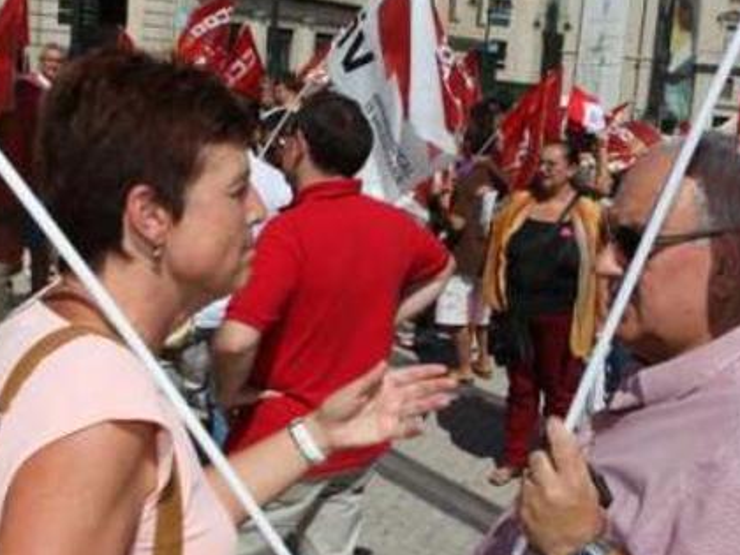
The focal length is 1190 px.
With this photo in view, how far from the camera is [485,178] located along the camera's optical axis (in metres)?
8.95

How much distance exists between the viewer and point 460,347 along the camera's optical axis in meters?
8.64

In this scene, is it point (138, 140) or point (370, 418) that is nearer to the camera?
point (138, 140)

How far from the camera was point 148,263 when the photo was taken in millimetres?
1847

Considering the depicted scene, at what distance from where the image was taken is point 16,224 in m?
7.50

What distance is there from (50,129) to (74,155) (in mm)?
84

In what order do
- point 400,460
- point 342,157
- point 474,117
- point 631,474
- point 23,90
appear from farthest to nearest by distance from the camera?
point 474,117 → point 23,90 → point 400,460 → point 342,157 → point 631,474

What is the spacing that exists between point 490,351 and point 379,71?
2.61 metres

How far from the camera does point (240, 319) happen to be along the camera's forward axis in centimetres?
330

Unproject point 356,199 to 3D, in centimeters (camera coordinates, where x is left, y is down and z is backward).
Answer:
(4, -23, -362)

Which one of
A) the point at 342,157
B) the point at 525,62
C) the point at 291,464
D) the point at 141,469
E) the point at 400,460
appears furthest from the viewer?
the point at 525,62

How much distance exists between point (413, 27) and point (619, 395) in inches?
160

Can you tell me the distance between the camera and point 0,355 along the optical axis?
1.79 metres

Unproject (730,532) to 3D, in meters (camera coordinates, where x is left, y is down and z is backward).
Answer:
(-0.53, 0.38, -1.73)

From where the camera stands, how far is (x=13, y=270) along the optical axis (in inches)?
295

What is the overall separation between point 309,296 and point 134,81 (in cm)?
165

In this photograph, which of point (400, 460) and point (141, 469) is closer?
point (141, 469)

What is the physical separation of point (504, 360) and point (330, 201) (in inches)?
132

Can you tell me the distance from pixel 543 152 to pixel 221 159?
5.05m

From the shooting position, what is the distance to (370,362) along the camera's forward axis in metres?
3.56

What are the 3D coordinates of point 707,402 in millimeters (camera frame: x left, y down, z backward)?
(-552, 205, -1911)

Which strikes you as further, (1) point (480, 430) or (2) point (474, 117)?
(2) point (474, 117)

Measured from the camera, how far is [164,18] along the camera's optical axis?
41098 mm
